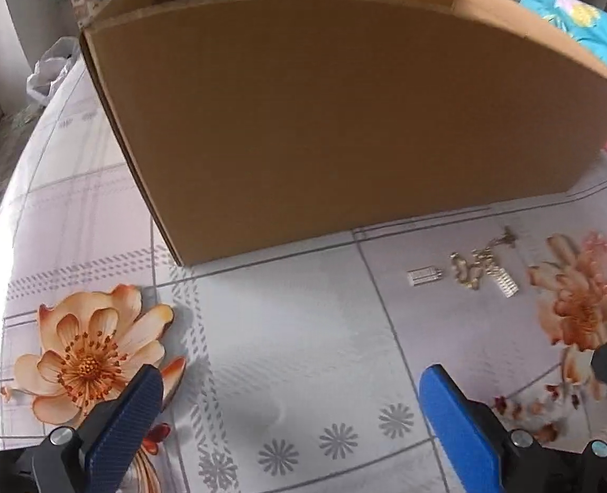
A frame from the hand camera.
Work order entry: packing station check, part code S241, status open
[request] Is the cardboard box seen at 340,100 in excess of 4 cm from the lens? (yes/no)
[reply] Yes.
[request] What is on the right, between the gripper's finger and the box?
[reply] It is a small gold-coloured metal item with chain links, like a piece of jewellery.
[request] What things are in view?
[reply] Cardboard box, gold chain-like item, floral tablecloth, plastic bag, blue gripper fingers
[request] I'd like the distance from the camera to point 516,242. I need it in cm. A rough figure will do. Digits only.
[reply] 17
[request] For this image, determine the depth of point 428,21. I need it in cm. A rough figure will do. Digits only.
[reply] 7
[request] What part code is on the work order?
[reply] The part code is S241.
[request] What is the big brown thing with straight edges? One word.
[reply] Box
